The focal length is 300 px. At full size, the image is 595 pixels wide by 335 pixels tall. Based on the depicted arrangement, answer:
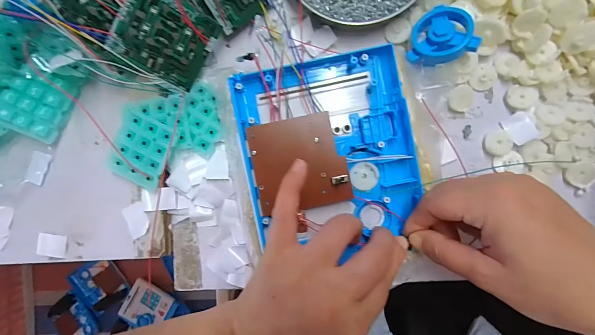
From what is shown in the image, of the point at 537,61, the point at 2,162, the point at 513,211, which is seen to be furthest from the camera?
the point at 2,162

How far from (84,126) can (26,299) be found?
1.059 metres

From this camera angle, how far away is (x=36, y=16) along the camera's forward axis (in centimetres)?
22.8

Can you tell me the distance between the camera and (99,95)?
11.14 inches

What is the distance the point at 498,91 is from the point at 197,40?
0.909ft

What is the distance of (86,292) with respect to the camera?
947 millimetres

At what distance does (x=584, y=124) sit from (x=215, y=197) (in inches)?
13.29

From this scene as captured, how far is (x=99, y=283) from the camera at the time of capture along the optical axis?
3.120 feet

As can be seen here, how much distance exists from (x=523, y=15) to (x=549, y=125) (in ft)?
0.317

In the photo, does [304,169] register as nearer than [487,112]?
Yes

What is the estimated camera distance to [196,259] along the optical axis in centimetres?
28.6

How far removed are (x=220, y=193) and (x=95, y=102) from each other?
144 millimetres

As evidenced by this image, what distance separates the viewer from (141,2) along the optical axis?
240 millimetres

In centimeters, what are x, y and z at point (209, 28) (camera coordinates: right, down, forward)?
(-7.7, -12.1, 26.1)

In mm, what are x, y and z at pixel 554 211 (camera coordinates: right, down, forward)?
(142, 24, 166)

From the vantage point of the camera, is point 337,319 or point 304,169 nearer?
point 337,319

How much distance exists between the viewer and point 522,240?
0.161 meters

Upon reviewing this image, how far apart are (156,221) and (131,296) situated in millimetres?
843

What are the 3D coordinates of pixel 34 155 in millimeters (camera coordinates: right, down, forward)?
(-254, -11, 288)

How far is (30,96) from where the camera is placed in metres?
0.267

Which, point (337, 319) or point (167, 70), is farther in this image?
point (167, 70)

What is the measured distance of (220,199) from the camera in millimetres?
283

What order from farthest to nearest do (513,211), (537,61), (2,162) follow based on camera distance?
(2,162)
(537,61)
(513,211)
